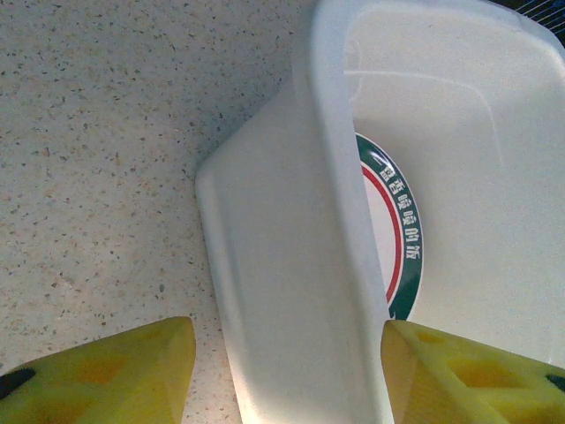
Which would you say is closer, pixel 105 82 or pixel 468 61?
pixel 468 61

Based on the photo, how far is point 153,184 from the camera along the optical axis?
24.3cm

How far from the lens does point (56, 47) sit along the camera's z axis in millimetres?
219

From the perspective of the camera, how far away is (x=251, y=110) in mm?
294

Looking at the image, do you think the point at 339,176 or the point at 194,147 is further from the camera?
the point at 194,147

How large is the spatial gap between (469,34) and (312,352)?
0.17 meters

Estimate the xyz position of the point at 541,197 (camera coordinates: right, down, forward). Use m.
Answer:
(0.185, -0.010, 0.242)

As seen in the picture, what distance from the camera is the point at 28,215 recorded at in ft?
0.66

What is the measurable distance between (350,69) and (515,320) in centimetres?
24.0

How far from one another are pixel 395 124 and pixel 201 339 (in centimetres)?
22.7

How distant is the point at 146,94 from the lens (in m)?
0.25

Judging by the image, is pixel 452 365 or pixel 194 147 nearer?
pixel 452 365

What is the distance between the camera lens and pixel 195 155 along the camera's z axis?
263 mm

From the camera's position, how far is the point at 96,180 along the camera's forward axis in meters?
0.22

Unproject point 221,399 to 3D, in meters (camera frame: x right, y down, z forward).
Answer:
(-0.046, 0.140, 0.253)

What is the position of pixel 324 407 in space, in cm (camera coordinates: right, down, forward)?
(1.8, 8.2, 14.3)

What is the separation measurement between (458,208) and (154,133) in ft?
0.83

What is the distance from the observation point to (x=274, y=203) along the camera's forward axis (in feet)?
0.53

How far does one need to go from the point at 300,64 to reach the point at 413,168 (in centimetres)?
24.2

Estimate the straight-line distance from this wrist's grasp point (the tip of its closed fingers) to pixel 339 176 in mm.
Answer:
48

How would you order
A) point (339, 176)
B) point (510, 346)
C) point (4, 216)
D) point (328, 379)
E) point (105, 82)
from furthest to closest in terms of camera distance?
point (510, 346)
point (105, 82)
point (4, 216)
point (328, 379)
point (339, 176)

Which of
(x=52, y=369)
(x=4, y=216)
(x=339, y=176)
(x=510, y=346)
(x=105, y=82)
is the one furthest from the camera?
(x=510, y=346)

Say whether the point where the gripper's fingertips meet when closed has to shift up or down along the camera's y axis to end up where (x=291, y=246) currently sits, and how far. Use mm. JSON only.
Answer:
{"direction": "up", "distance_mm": 19}

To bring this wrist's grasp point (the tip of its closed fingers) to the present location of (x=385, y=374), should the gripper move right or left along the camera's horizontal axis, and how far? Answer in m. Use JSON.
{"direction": "right", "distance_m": 0.026}

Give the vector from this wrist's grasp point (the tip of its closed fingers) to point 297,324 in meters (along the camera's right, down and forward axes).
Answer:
(0.005, 0.017, 0.062)

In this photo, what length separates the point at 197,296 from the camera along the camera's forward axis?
0.25 meters

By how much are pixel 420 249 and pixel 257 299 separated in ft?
0.60
